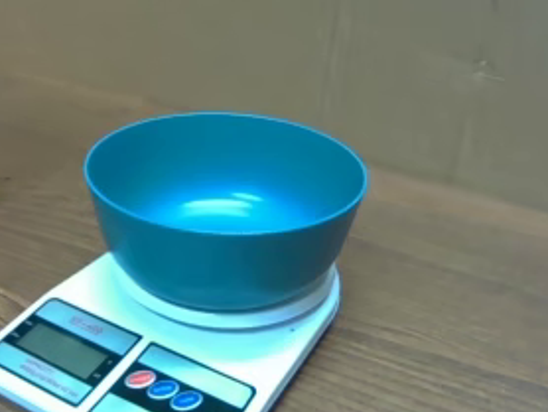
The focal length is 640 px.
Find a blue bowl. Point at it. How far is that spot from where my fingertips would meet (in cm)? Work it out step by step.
Where the fingertips would meet: at (245, 409), depth ≈ 9.5 cm
Blue bowl: at (227, 190), depth ≈ 46.1 cm
Ahead = object depth − fingertip depth = 46.1 − 9.5 = 36.6 cm
Right of the fingertips ≈ -1.4 cm
Down from the fingertips ≈ -2.4 cm
Straight-line distance = √(ahead² + right² + down²) = √(36.6² + (-1.4)² + (-2.4)²) = 36.7 cm
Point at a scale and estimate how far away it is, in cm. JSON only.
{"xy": [158, 377], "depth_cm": 33.3}
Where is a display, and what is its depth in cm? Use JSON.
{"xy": [48, 343], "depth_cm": 35.1}
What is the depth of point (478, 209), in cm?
58.3
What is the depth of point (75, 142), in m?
0.655
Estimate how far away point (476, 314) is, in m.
0.435
